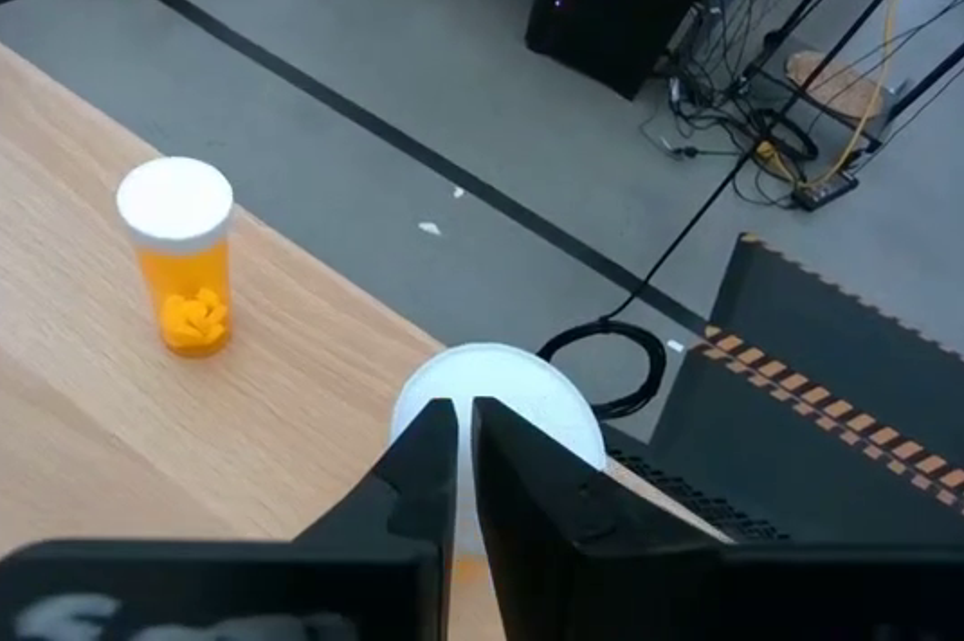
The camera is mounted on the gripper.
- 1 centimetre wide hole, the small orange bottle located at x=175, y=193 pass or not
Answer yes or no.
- no
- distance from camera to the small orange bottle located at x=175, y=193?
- approximately 14 centimetres
